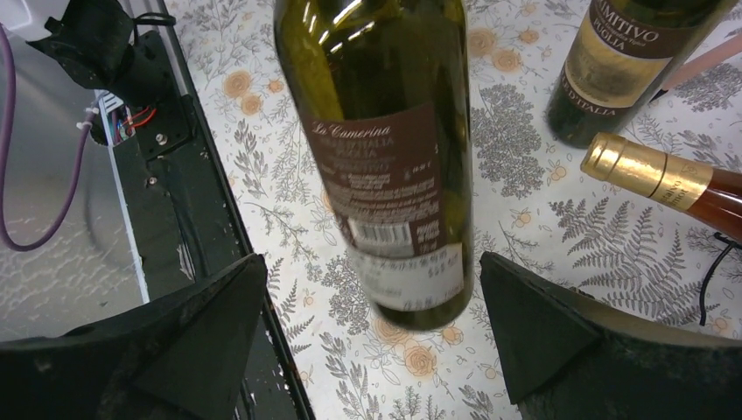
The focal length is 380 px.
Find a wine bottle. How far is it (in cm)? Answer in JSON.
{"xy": [694, 187], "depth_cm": 21.2}
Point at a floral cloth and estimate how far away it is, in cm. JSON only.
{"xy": [568, 225], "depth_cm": 36.1}
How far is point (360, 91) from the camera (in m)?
0.128
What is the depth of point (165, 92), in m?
0.496
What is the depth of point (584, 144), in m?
0.366
